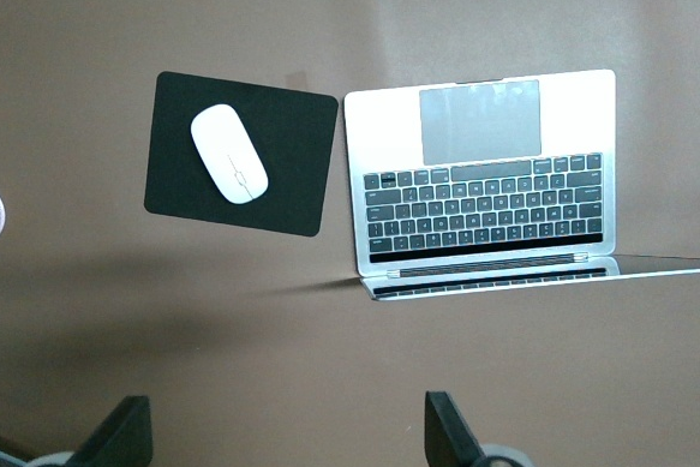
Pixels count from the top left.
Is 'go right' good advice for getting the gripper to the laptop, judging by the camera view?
yes

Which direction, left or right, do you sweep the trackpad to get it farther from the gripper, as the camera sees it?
right

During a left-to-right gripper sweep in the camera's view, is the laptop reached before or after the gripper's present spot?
after

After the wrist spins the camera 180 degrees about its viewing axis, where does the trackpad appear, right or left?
left

